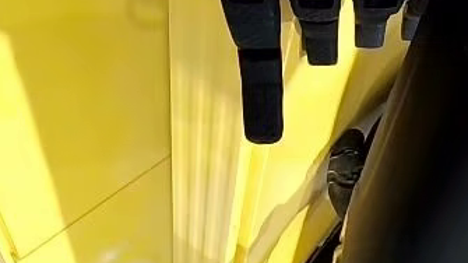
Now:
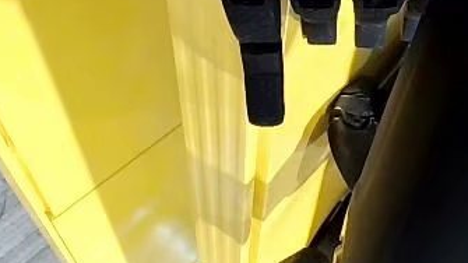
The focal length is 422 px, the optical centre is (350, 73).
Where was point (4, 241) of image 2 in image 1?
out of view
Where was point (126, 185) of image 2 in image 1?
[97, 226]
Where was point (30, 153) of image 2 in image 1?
[1, 191]
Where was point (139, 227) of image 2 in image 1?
out of view
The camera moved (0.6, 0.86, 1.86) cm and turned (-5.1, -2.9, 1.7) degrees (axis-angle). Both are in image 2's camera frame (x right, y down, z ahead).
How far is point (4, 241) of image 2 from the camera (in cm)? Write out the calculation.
In image 1: out of view, so can't triangulate
Depth by eye ~ 77.4 cm
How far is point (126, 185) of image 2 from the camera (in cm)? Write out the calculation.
In image 1: (97, 226)
Lens distortion: small
With the camera's turn undone = (97, 226) rotated by (5.1, 2.9, -1.7) degrees = (135, 188)
Disparity in x = 135 - 126 = 9 px, too small to triangulate
Depth by eye ~ 70.1 cm
